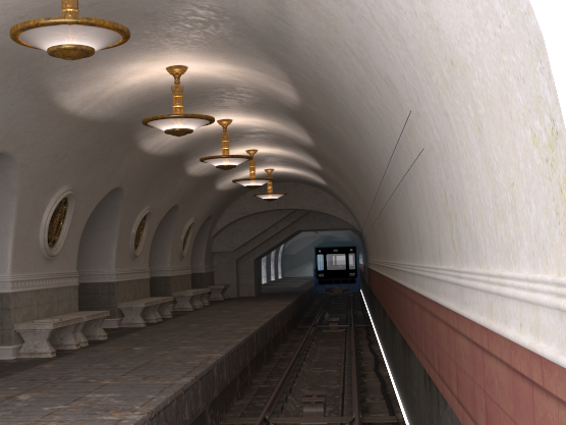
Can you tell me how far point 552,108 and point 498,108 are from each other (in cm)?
74

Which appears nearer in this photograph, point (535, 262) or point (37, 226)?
point (535, 262)

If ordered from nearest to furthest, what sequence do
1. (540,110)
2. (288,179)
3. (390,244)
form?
(540,110), (390,244), (288,179)

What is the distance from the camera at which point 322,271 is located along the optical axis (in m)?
42.4

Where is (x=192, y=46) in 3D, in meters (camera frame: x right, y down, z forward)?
(-1.12, -2.06, 11.12)

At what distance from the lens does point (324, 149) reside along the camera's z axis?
55.8 feet

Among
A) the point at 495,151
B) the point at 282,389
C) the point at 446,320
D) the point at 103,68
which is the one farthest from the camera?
the point at 282,389

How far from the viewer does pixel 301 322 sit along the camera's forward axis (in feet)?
111

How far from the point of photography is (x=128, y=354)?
1326 centimetres

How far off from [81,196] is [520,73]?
44.6 ft

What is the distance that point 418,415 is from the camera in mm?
10722

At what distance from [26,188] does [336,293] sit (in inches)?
1183

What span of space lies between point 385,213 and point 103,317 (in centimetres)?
596

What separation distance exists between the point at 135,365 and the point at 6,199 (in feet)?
10.5

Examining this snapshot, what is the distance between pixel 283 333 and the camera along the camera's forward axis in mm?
26080

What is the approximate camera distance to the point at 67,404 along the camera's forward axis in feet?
28.1

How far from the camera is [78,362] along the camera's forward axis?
485 inches

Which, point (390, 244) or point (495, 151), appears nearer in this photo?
point (495, 151)

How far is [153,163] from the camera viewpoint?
18513 mm

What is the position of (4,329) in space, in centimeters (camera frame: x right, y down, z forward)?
(-409, 172, 1305)

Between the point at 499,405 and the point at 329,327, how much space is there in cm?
2746

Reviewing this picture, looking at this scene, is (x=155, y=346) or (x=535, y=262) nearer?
(x=535, y=262)

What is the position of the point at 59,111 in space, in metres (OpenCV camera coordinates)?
(-3.07, -1.38, 12.21)
